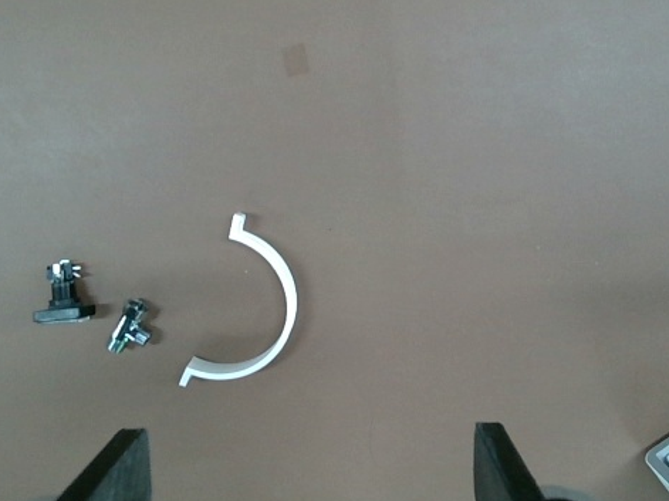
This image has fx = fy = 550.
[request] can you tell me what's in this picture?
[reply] it's a view of a plain brownish surface with a white curved piece, two small dark fittings with shiny metal parts to its left, part of a greyish object at the right edge, and two dark gripper fingers at the bottom.
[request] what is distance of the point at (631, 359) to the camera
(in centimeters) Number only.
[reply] 57.8
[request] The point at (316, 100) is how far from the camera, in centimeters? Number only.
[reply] 55.2
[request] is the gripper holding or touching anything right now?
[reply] no, there's nothing between its fingers.
